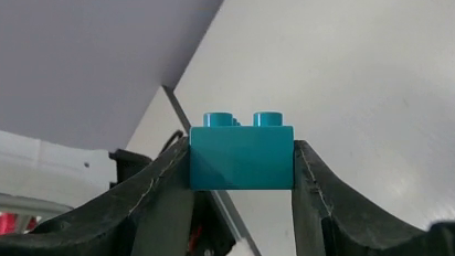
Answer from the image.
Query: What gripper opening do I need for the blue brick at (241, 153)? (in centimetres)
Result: I'd put it at 1.9 cm.
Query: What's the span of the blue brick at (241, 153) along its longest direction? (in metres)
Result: It's about 0.031 m long.
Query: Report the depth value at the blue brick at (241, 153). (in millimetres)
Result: 131 mm, roughly.
